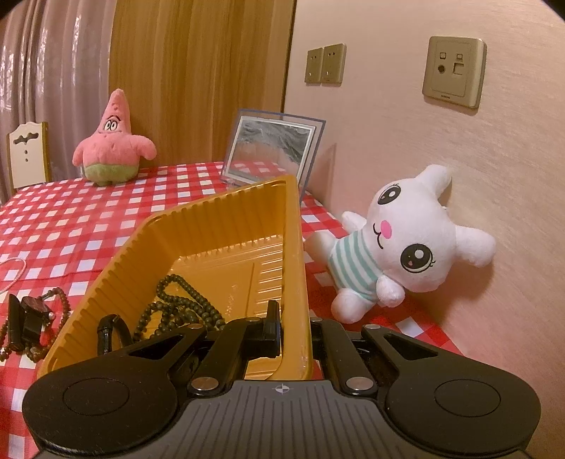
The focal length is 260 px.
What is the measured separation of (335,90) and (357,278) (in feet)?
1.27

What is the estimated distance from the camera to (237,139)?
1.787ft

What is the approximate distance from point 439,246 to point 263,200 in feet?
0.62

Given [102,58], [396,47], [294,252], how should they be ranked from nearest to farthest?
[294,252], [396,47], [102,58]

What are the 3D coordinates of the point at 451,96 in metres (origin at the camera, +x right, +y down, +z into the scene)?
(0.191, -0.166, 0.214)

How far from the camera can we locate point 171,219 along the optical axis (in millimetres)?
317

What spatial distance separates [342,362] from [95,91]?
5.538 ft

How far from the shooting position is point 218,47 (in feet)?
1.79

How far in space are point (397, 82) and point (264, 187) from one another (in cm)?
24.8

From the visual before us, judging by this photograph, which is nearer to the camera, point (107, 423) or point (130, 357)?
point (107, 423)

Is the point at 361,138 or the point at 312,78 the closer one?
the point at 361,138

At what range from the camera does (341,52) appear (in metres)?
0.39

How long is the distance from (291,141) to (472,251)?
1.261 ft

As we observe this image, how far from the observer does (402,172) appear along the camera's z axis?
326 millimetres

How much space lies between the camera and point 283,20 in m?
0.55

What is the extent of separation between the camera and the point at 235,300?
228 millimetres

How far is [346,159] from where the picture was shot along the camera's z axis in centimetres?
45.5

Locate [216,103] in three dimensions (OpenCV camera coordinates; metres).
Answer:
(-0.179, -0.391, 0.639)

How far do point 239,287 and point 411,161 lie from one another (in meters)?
0.27

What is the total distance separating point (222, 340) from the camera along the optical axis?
0.256 ft

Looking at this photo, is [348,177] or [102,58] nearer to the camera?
[348,177]

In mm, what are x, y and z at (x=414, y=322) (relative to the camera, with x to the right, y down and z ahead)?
(162, 95, 282)

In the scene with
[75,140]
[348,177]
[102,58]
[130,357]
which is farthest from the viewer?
[75,140]
